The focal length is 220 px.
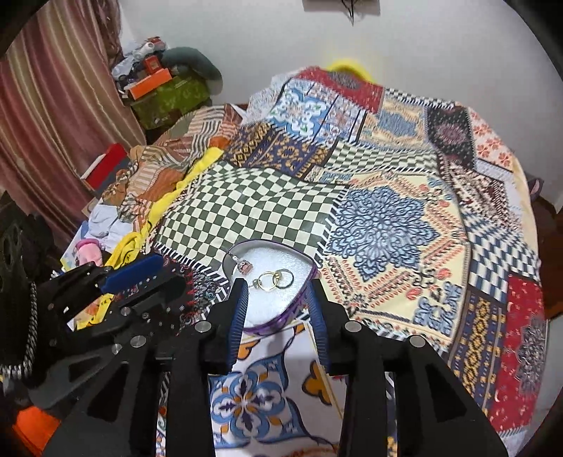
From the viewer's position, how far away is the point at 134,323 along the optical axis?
3.99 inches

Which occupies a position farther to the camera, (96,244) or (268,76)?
(268,76)

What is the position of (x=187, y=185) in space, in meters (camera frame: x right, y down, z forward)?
(-0.182, -0.099, 0.422)

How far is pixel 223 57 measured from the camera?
1111 millimetres

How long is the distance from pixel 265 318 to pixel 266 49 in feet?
4.78

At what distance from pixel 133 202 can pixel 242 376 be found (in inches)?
27.57

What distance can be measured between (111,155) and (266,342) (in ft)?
3.80

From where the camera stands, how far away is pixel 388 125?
1.444 feet

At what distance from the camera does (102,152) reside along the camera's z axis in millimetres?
1214

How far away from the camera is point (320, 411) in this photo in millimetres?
126

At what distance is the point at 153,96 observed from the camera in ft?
3.40

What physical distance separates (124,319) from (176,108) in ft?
4.08

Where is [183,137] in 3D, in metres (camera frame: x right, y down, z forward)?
(-0.402, -0.422, 0.841)

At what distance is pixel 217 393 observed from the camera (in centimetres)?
16.0

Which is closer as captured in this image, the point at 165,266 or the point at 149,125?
the point at 165,266

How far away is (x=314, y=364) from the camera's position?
0.15 meters

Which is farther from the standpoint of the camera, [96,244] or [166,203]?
[96,244]
